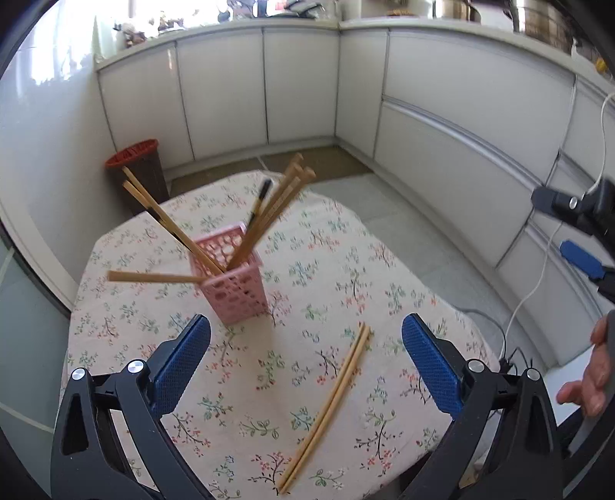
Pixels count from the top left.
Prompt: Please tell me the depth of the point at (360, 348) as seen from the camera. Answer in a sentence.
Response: The camera is separated from the point at (360, 348) by 27.3 cm.

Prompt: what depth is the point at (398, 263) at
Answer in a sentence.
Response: From the viewpoint of this photo, the point at (398, 263) is 37.6 cm away.

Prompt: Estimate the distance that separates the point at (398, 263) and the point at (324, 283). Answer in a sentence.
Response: The point at (324, 283) lies at a distance from the point at (398, 263) of about 13.0 cm.

